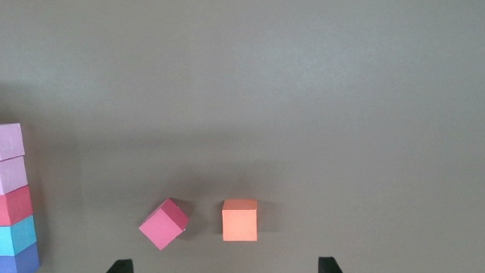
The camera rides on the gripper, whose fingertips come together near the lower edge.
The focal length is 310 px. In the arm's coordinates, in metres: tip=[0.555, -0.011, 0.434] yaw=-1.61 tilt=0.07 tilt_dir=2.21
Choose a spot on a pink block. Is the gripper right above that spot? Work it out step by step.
Pink block: at (167, 221)
Where the gripper would land: (251, 144)
Error right in the picture ≈ -0.151 m
Error up in the picture ≈ -0.131 m
Picture right, in the arm's axes = (cos(yaw), sin(yaw)) = (cos(-1.61), sin(-1.61)) = (-0.039, -0.999)
Picture up, in the arm's axes = (-sin(yaw), cos(yaw)) = (0.999, -0.039)
Move = error right × picture right + error up × picture up = -0.151 × (-0.039, -0.999) + (-0.131) × (0.999, -0.039) = (-0.125, 0.156) m
New position = tip + move = (0.555, -0.011) + (-0.125, 0.156) = (0.430, 0.145) m
Length of the move = √((-0.125)² + 0.156²) = 0.200 m
Lined up (within 0.02 m)? 0.200 ≥ 0.02, so no
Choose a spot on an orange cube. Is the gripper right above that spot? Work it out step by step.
Orange cube: at (239, 212)
Where the gripper would land: (251, 144)
Error right in the picture ≈ -0.022 m
Error up in the picture ≈ -0.115 m
Picture right, in the arm's axes = (cos(yaw), sin(yaw)) = (cos(-1.61), sin(-1.61)) = (-0.039, -0.999)
Picture up, in the arm's axes = (-sin(yaw), cos(yaw)) = (0.999, -0.039)
Move = error right × picture right + error up × picture up = -0.022 × (-0.039, -0.999) + (-0.115) × (0.999, -0.039) = (-0.114, 0.026) m
New position = tip + move = (0.555, -0.011) + (-0.114, 0.026) = (0.441, 0.015) m
Length of the move = √((-0.114)² + 0.026²) = 0.117 m
Lined up (within 0.02 m)? 0.117 ≥ 0.02, so no
